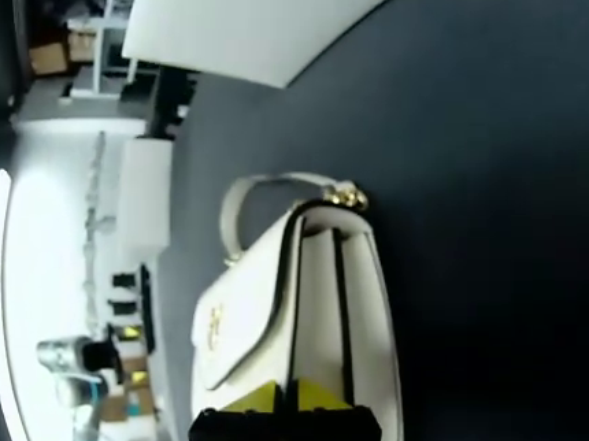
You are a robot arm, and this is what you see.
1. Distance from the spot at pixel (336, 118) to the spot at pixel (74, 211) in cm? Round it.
329 cm
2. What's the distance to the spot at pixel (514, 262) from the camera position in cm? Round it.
9 cm
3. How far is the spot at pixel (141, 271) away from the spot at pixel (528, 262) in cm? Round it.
219 cm
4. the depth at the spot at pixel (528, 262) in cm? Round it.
8 cm
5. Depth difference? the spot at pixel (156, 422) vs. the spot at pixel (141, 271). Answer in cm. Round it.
32 cm
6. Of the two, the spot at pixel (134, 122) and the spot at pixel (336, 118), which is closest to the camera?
The spot at pixel (336, 118)
